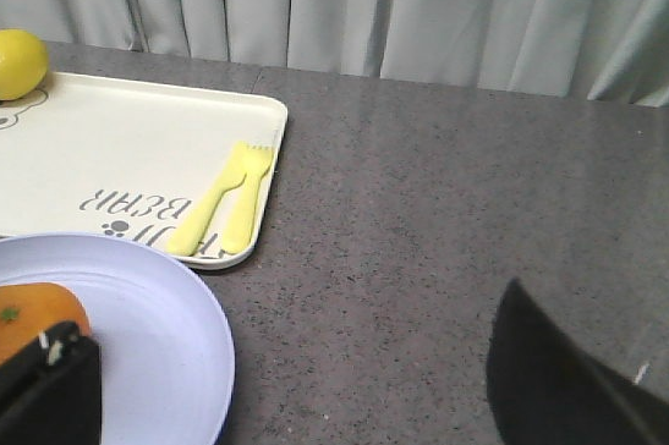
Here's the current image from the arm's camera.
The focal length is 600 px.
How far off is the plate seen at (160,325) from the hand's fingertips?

0.27 m.

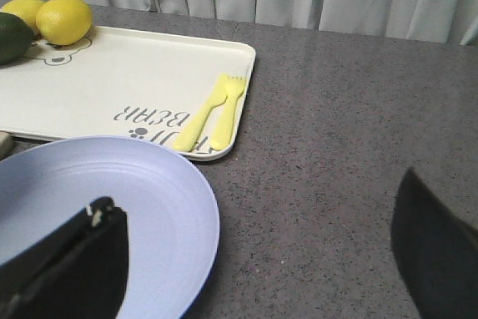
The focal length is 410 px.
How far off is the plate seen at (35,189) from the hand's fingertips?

0.34 m.

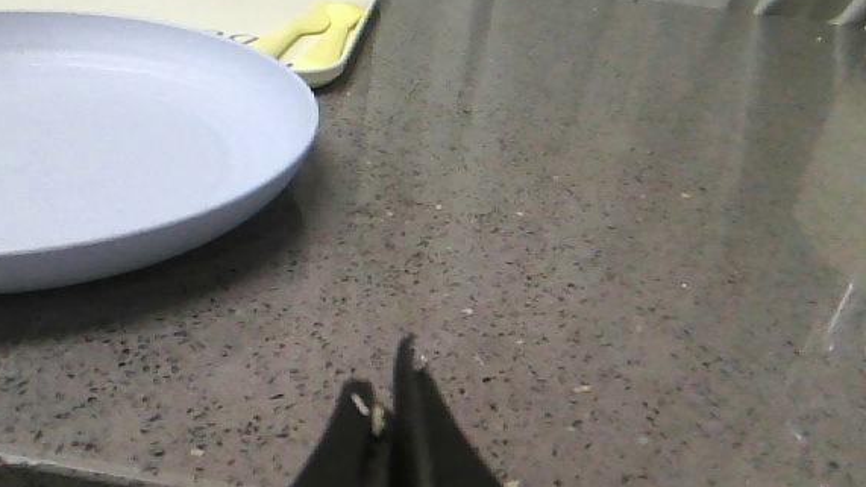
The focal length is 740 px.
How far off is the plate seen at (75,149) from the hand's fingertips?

0.25 m.

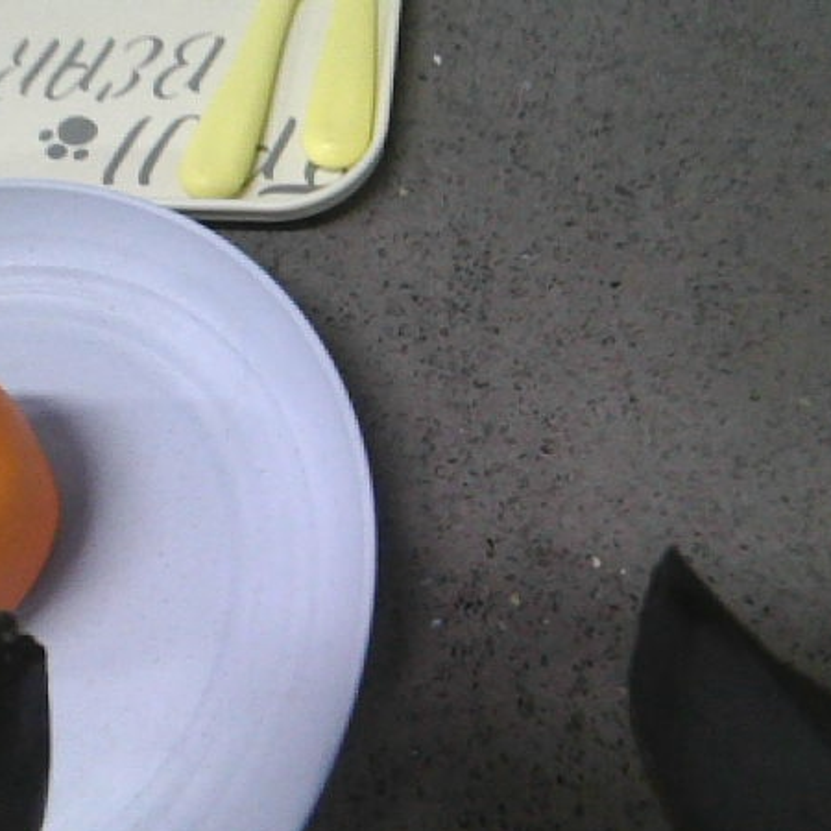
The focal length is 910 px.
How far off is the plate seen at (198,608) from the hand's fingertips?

0.12 m.

